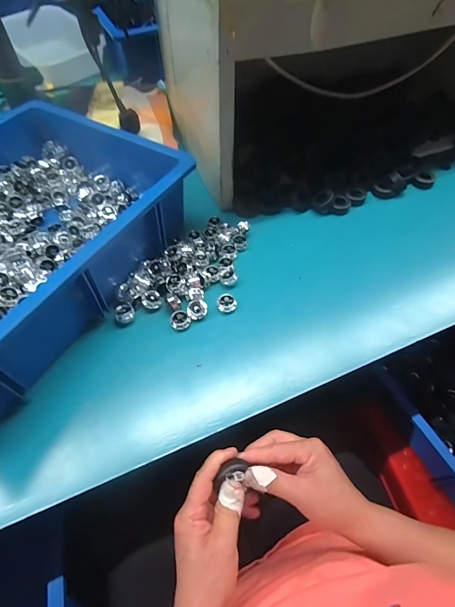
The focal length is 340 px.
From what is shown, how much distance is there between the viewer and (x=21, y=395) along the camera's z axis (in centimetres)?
35.4

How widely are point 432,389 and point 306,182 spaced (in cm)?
46.2

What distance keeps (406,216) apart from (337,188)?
0.441 feet

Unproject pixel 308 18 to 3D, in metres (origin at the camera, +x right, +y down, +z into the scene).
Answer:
(0.094, -0.329, 0.388)

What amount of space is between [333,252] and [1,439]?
1.603ft

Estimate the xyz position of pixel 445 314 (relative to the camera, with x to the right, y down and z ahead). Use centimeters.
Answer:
(29.4, 1.5, 45.2)

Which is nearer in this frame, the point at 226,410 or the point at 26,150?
the point at 226,410

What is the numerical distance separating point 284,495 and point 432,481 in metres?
0.420

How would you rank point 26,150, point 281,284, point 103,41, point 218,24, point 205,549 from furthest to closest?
1. point 103,41
2. point 26,150
3. point 281,284
4. point 218,24
5. point 205,549

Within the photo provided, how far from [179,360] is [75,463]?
0.150 metres

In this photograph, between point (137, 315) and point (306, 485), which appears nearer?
point (306, 485)

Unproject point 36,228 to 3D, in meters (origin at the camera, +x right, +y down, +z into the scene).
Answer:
(-0.286, -0.113, 0.503)

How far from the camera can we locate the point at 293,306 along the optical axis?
1.479 ft

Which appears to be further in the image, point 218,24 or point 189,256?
point 189,256

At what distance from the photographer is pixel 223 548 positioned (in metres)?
0.302

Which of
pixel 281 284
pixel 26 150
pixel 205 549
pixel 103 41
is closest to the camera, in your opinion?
pixel 205 549

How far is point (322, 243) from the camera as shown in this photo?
0.527 meters

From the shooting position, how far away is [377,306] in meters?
0.467

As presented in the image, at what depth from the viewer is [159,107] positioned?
2.145 feet

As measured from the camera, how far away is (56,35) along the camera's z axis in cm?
77.1

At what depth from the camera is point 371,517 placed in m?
0.314

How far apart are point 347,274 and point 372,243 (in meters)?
0.087

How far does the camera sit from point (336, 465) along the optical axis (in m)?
0.339
